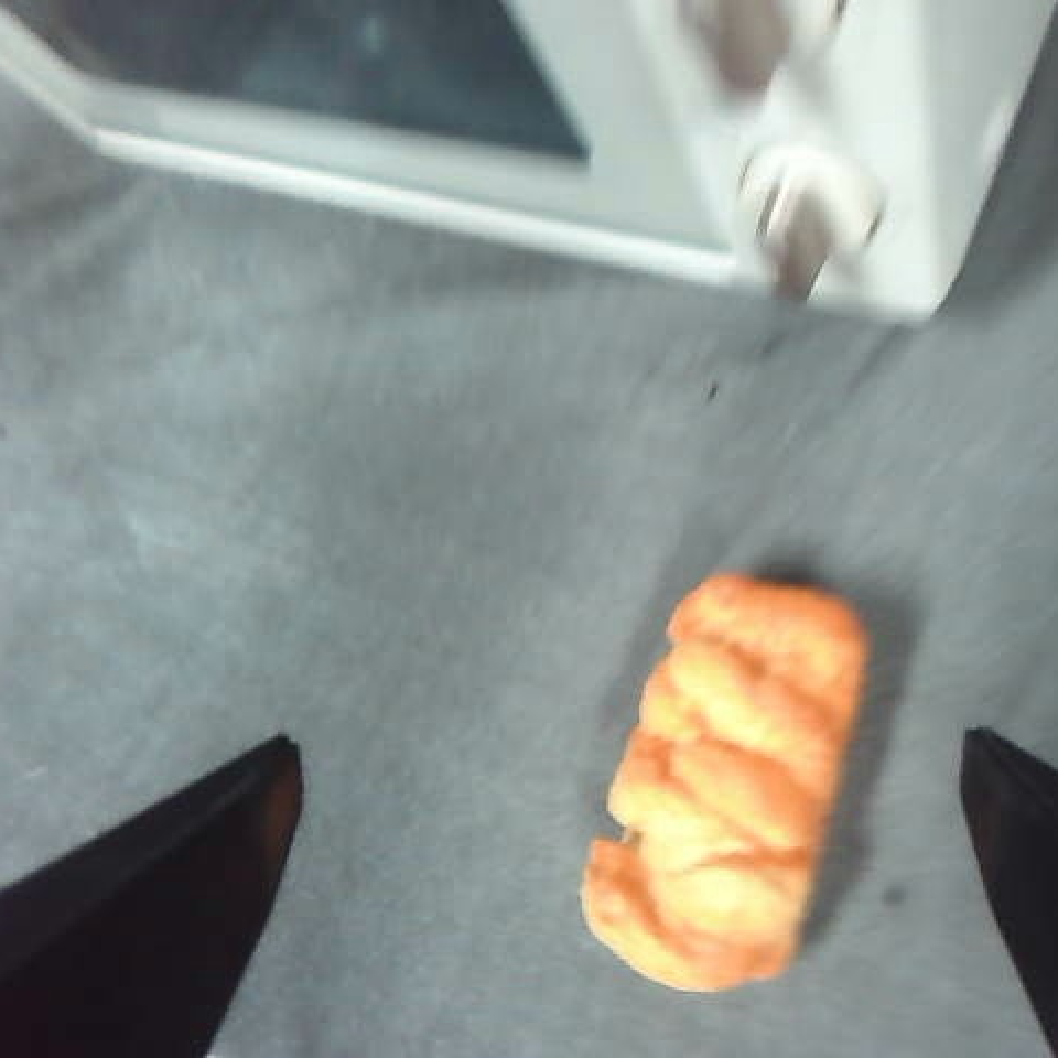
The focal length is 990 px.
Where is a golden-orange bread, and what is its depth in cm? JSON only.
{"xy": [724, 792], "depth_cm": 25.2}
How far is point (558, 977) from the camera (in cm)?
28.9
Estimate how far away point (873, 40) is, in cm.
19.4
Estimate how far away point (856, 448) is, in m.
0.315
